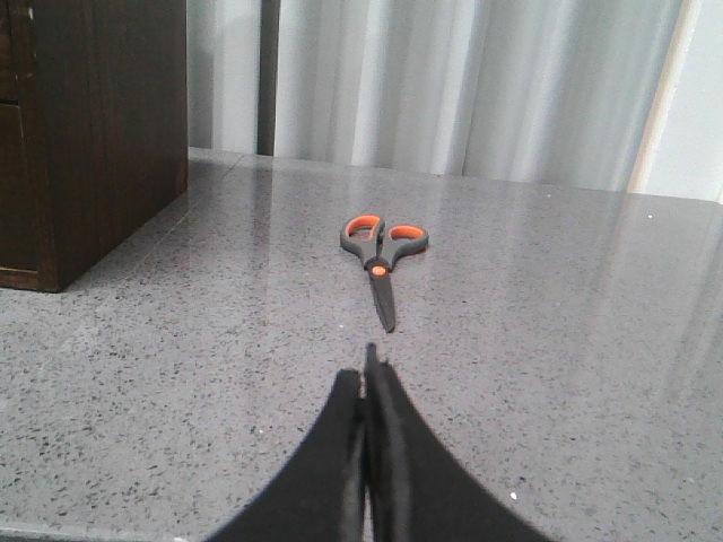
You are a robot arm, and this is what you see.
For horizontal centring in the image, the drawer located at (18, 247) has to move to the right.
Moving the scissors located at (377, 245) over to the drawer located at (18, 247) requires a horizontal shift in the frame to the left.
